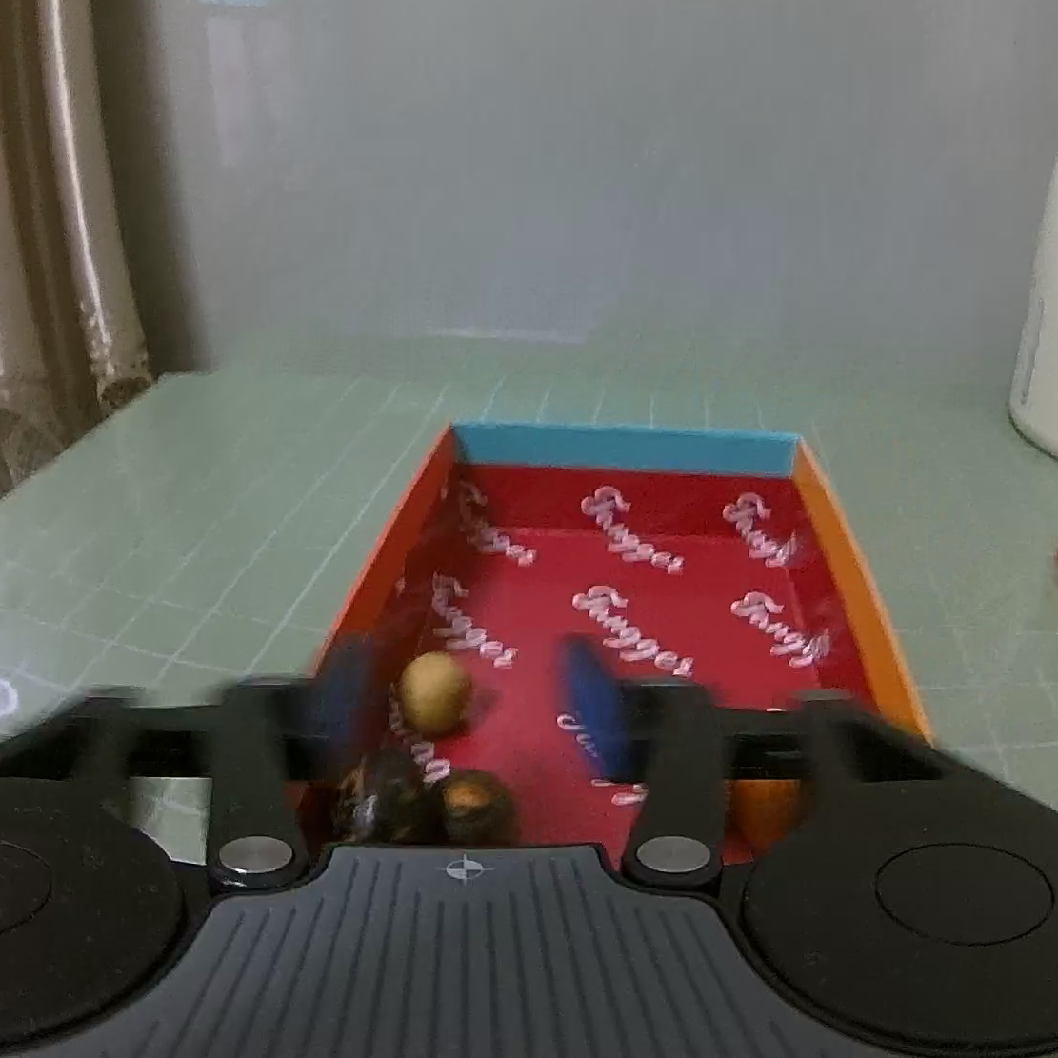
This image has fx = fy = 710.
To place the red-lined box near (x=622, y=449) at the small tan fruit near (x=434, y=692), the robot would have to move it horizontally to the left in the image.
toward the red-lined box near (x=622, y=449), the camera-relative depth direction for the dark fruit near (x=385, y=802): farther
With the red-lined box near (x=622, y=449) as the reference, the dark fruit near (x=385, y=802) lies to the left in the picture.
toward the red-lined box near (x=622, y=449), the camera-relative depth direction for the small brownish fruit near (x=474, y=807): farther
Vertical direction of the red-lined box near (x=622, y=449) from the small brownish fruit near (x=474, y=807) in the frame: up
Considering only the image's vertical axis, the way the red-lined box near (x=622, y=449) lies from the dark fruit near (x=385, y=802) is up.
